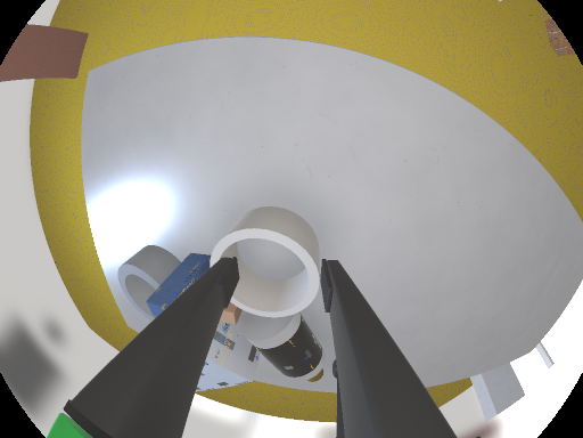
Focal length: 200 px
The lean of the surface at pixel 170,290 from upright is 0 degrees.
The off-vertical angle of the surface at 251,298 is 0 degrees.
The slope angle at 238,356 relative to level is 90 degrees.
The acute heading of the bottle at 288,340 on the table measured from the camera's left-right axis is 66 degrees.
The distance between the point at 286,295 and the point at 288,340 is 45 millimetres.
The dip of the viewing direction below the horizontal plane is 67 degrees.
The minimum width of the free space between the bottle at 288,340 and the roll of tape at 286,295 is 11 millimetres.
